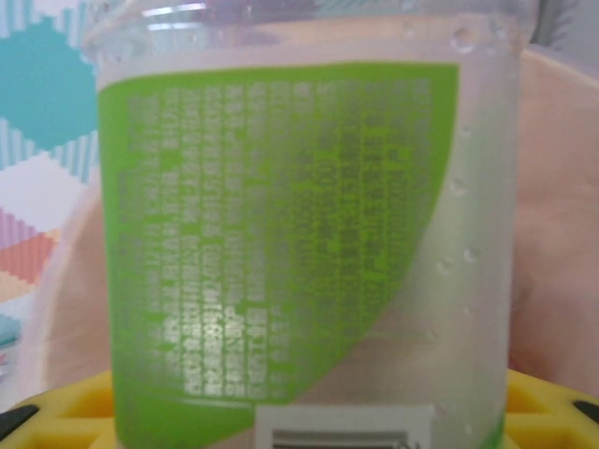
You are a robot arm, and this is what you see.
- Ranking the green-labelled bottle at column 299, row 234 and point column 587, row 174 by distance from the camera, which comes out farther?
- That would be point column 587, row 174.
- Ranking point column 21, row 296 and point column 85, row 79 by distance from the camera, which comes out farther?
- That would be point column 21, row 296.
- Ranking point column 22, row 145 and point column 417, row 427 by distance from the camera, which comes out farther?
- That would be point column 22, row 145.
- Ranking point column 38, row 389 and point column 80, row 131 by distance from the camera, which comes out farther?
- That would be point column 80, row 131.
